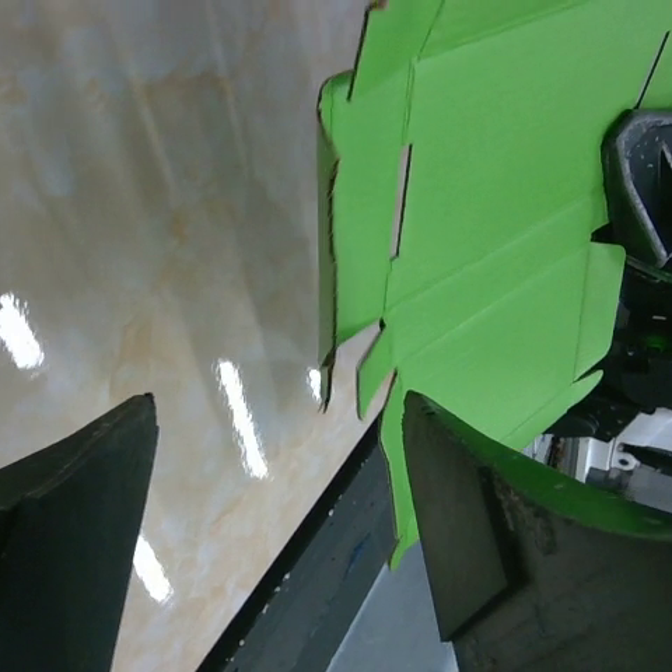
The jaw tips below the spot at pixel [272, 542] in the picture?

no

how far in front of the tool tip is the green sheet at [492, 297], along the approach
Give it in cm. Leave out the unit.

5.8

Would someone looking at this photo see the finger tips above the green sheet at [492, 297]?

no

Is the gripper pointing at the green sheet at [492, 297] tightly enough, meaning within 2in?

no

